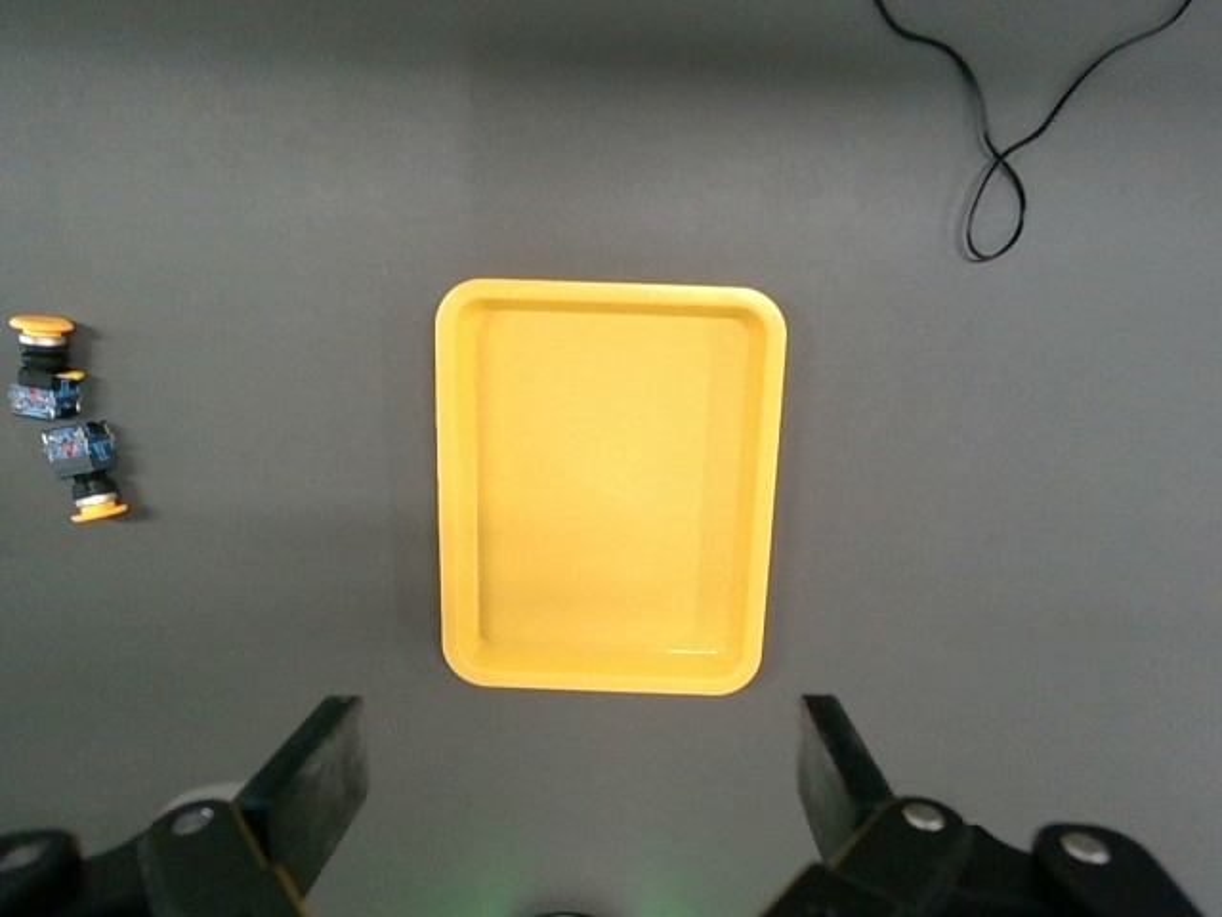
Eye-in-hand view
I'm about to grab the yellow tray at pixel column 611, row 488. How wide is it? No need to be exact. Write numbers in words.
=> twenty-seven centimetres
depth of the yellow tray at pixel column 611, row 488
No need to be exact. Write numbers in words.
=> sixty-one centimetres
